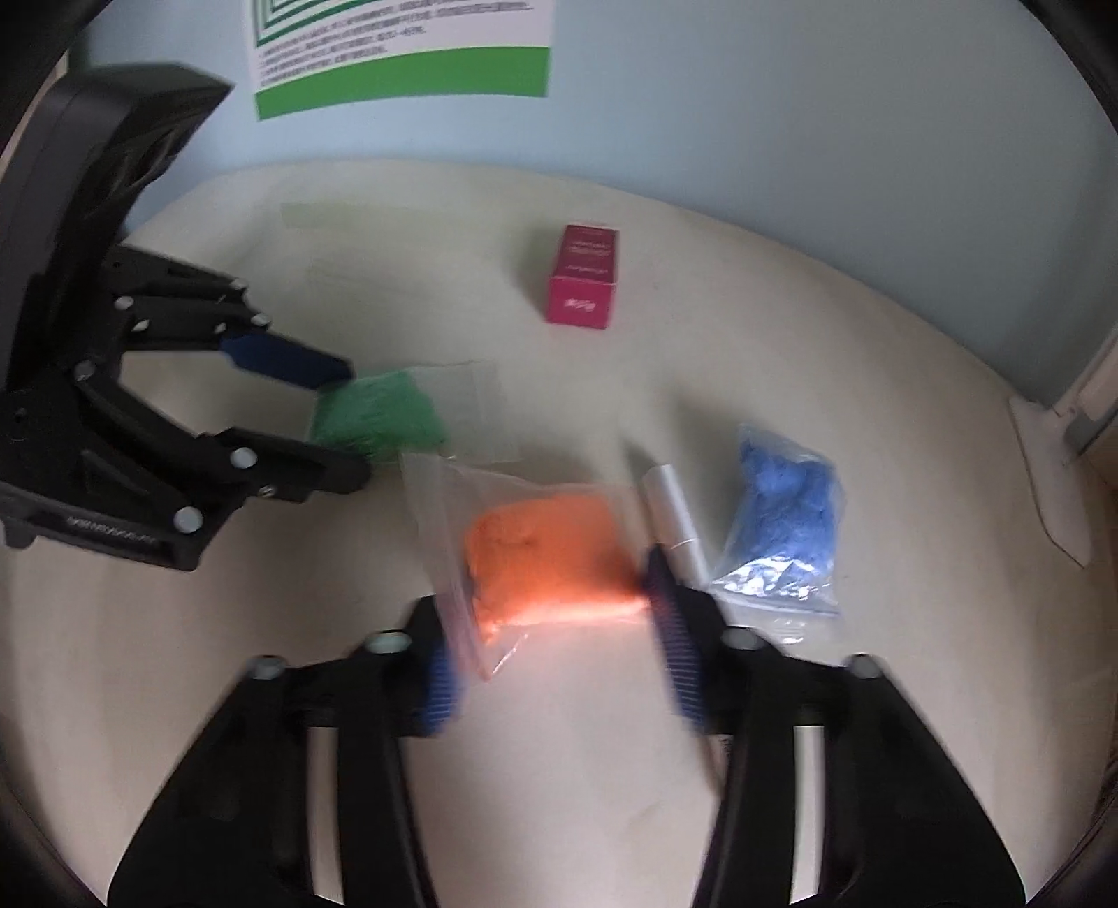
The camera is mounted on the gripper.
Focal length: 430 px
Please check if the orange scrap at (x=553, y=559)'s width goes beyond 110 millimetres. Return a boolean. false
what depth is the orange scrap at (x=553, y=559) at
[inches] That's 4.4 inches.
